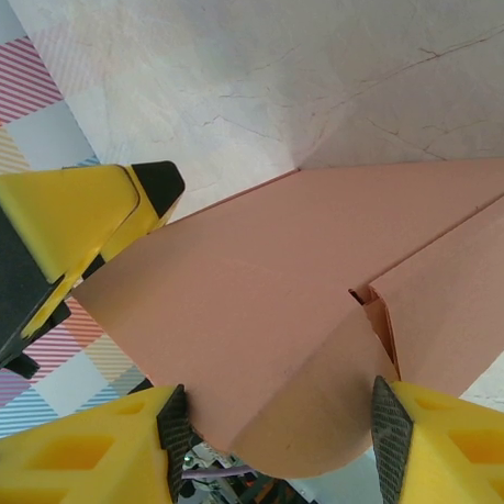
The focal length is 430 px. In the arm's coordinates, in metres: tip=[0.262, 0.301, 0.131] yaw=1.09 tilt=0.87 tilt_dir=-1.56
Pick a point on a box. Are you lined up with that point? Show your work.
Box: at (289, 284)
Where the gripper would land, going straight down: (498, 193)
Error right in the picture ≈ -0.021 m
Error up in the picture ≈ 0.001 m
Picture right, in the arm's axes = (cos(yaw), sin(yaw)) = (cos(1.09), sin(1.09)) = (0.462, 0.887)
Picture up, in the arm's axes = (-sin(yaw), cos(yaw)) = (-0.887, 0.462)
Move = error right * picture right + error up * picture up = -0.021 * (0.462, 0.887) + 0.001 * (-0.887, 0.462) = (-0.011, -0.018) m
Target = tip + move = (0.262, 0.301) + (-0.011, -0.018) = (0.251, 0.283) m
Length of the move = sqrt((-0.011)^2 + (-0.018)^2) = 0.021 m
Lined up (within 0.02 m)? 0.021 >= 0.02, so no
